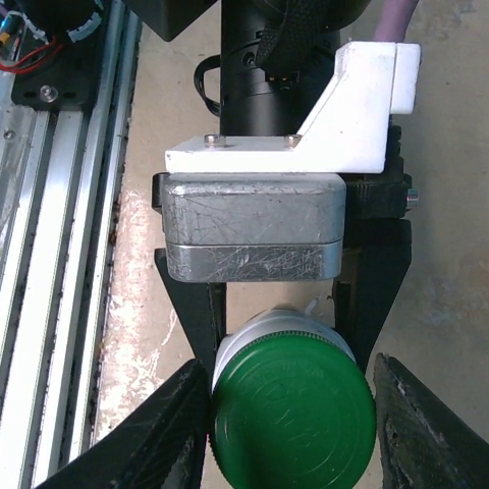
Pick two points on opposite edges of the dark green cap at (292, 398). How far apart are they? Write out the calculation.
Physical size ~ 3.7 cm
Edges: (211, 398), (372, 398)
Size in pixels = 372 - 211 = 161 px
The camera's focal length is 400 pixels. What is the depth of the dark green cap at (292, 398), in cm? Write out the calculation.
Distance from the camera = focal length * physical size / size in pixels = 400 * 3.7 / 161 = 9.2 cm
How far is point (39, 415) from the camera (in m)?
0.285
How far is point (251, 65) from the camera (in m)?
0.163
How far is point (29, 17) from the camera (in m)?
0.352
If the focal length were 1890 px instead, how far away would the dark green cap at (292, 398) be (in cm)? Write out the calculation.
Distance from the camera = focal length * physical size / size in pixels = 1890 * 3.7 / 161 = 43.4 cm
